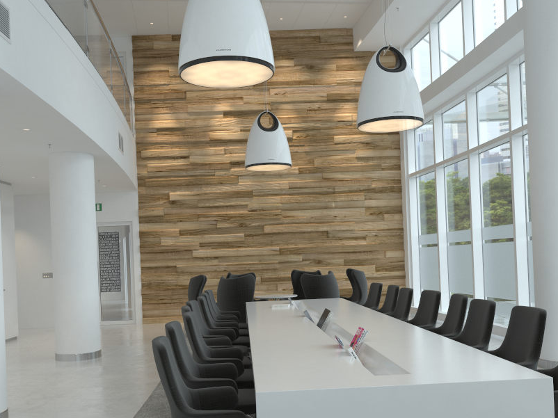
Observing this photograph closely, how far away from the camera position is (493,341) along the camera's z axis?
931 centimetres

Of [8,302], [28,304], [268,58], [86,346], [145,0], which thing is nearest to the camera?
[268,58]

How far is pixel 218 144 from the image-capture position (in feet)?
47.6

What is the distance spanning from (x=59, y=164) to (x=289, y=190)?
20.8ft

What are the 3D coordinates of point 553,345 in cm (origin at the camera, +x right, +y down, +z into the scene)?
(313, 156, 698)

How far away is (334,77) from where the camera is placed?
1465 centimetres

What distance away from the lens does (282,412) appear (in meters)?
2.98

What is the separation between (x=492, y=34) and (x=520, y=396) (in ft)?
24.3

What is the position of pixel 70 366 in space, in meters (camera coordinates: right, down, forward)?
(-2.90, 2.19, 8.41)

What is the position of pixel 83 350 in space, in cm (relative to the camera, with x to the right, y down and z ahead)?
(-290, 210, 898)

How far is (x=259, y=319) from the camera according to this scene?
6619 mm

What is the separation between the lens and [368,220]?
14434mm

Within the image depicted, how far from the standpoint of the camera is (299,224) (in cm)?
1434

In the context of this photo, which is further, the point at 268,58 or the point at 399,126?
the point at 399,126

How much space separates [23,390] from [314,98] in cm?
975

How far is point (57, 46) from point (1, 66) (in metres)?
1.73

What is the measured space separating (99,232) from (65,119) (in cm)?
755

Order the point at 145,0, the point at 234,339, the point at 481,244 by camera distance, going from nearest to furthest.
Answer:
the point at 234,339
the point at 481,244
the point at 145,0

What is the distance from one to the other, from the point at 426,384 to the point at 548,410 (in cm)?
64

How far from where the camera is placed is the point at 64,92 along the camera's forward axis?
7.12 m

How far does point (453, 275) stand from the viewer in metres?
12.2

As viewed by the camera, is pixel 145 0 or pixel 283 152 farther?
pixel 145 0

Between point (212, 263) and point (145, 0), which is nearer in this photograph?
point (145, 0)
